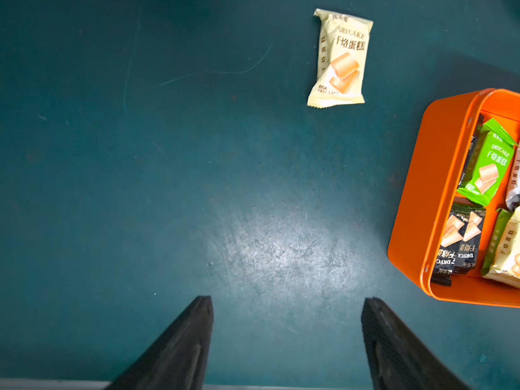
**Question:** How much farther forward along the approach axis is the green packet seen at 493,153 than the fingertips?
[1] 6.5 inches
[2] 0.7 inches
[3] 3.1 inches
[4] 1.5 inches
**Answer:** [1] 6.5 inches

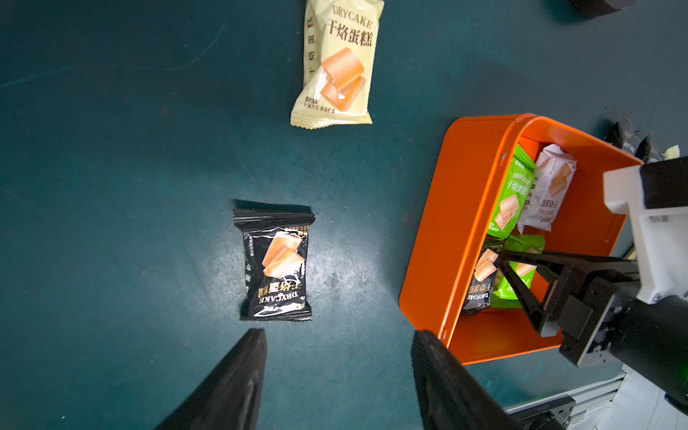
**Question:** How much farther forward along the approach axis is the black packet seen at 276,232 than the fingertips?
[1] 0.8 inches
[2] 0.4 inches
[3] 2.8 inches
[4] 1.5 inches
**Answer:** [3] 2.8 inches

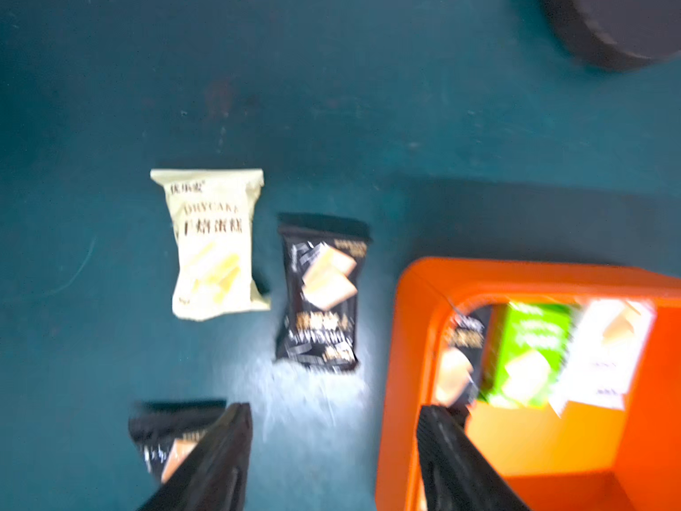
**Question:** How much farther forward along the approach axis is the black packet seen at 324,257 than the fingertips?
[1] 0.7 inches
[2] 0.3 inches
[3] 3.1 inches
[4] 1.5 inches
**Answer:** [3] 3.1 inches

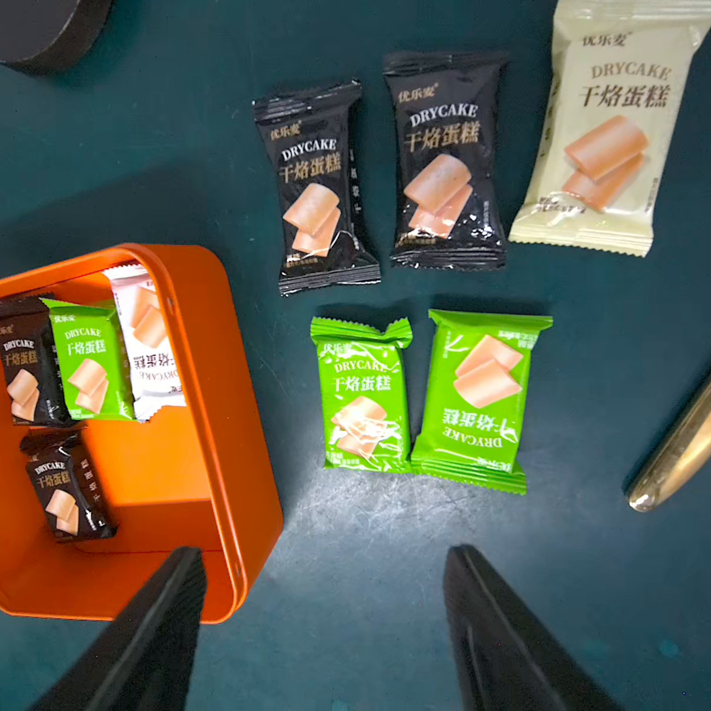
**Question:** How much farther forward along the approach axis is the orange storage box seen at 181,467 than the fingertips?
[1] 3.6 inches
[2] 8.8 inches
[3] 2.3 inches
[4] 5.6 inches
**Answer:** [4] 5.6 inches

